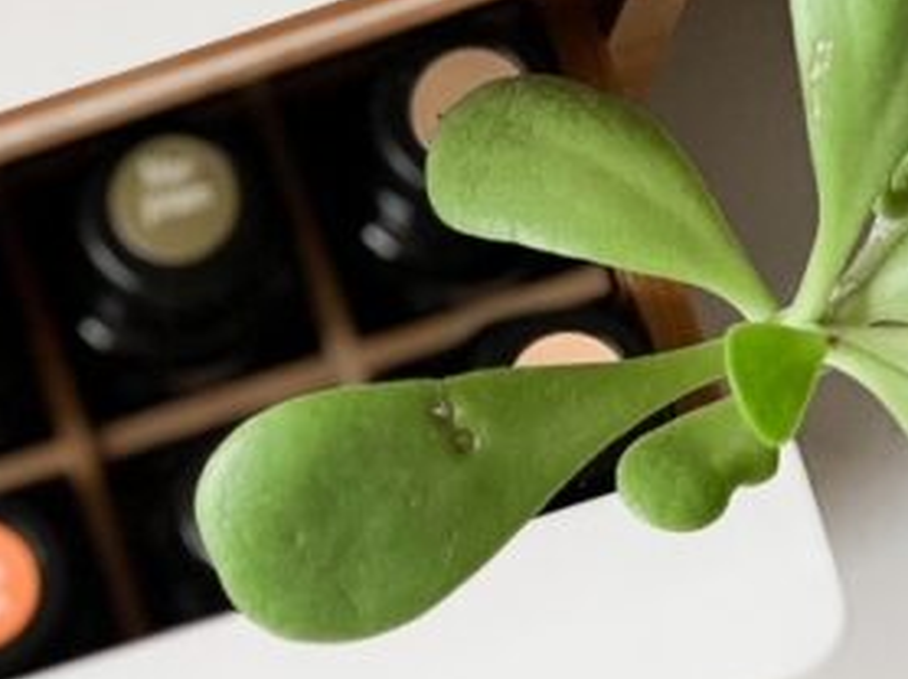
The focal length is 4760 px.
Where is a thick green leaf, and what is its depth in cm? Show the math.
Pixel: (406, 481)
Endpoints: (220, 563), (713, 360)
Span in the image = √((713 - 220)² + (563 - 360)²) = 533 px
Real span ≈ 4.4 cm
Depth = focal length × real span / span in the image = 4760 × 4.4 / 533 = 39.3 cm
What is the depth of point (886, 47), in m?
0.39
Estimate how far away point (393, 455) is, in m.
0.40
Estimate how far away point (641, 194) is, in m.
0.41
